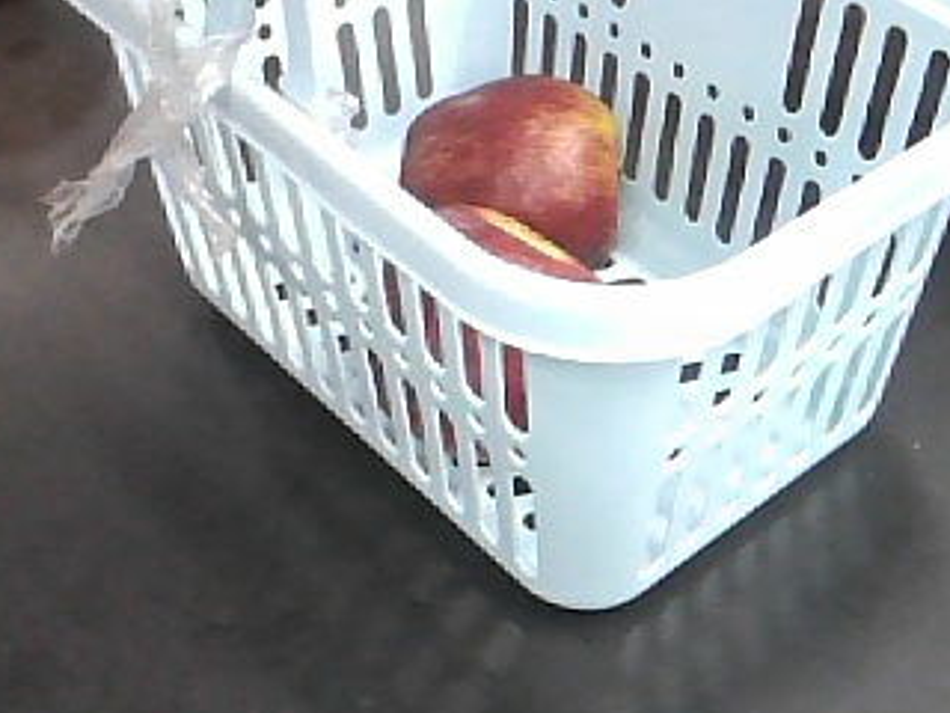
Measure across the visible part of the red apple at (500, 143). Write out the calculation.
True size ~ 7.4 cm
Edge pixels: (421, 113), (618, 188)
Apparent size = sqrt((618 - 421)**2 + (188 - 113)**2) = 211 px
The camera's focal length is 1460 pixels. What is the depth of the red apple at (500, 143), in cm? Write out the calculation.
Distance from the camera = focal length * true size / apparent size = 1460 * 7.4 / 211 = 51.2 cm
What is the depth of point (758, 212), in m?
0.512
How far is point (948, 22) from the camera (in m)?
0.412
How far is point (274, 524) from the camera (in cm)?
46.8
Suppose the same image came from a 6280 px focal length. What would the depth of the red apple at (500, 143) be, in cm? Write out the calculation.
Distance from the camera = focal length * true size / apparent size = 6280 * 7.4 / 211 = 220.2 cm
